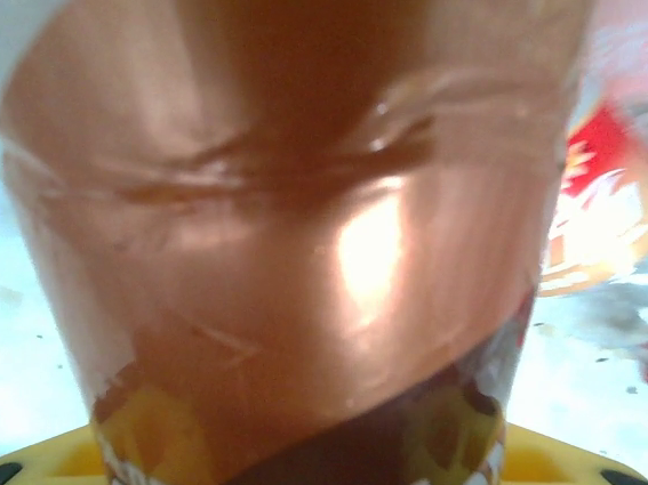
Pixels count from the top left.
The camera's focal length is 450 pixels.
Pick the nearer of the spot at pixel (x=630, y=287) and the spot at pixel (x=586, y=81).
the spot at pixel (x=586, y=81)
Please identify which of the spot at pixel (x=23, y=257) and the spot at pixel (x=641, y=414) is nearest the camera.
the spot at pixel (x=23, y=257)
Say which is more distant from the camera: the spot at pixel (x=601, y=430) or the spot at pixel (x=9, y=281).
the spot at pixel (x=601, y=430)
At what distance from the camera does the spot at pixel (x=552, y=256) appear?
14.0 centimetres
The spot at pixel (x=601, y=430) to the spot at pixel (x=9, y=281), how far?
25.2 centimetres
Let me check the distance from the spot at pixel (x=586, y=81) to the spot at pixel (x=630, y=287).
10.2 centimetres
The spot at pixel (x=552, y=256) from the spot at pixel (x=23, y=257), distance?
17.8 centimetres
